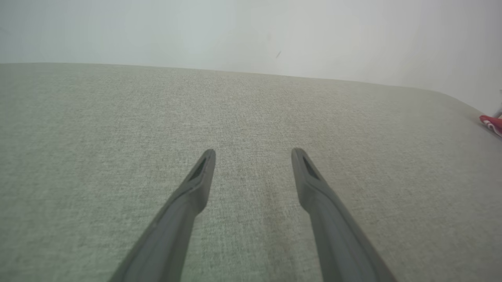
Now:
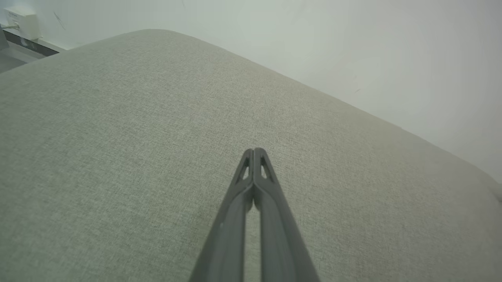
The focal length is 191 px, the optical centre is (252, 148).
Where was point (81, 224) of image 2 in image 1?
out of view
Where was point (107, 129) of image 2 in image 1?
out of view
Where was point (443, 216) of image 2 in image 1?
[446, 211]
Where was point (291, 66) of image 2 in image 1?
[185, 52]
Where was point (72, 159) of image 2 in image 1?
out of view
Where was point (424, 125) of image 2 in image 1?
[362, 70]
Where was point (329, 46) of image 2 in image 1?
[219, 11]
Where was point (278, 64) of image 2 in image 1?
[167, 56]
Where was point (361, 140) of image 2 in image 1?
[285, 134]
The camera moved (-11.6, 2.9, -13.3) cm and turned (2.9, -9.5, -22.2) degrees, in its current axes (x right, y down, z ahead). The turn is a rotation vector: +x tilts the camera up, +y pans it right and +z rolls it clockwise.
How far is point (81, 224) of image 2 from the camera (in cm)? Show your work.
Match in image 1: out of view, so can't triangulate
Depth ≈ 13.2 cm
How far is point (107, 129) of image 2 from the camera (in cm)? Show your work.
Match in image 1: out of view, so can't triangulate
Depth ≈ 18.3 cm
